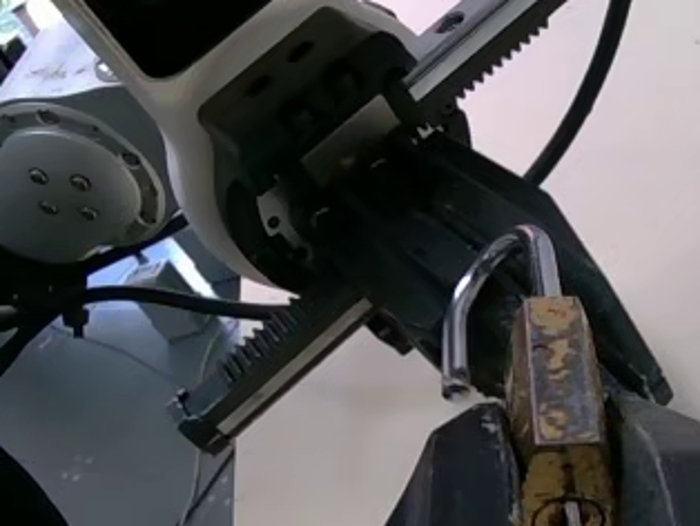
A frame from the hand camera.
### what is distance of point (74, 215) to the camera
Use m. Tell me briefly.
Roughly 0.263 metres.

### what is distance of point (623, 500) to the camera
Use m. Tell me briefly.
Roughly 0.080 metres.

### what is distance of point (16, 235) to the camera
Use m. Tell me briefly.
Roughly 0.269 metres.

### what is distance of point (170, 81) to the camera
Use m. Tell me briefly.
Roughly 0.153 metres.

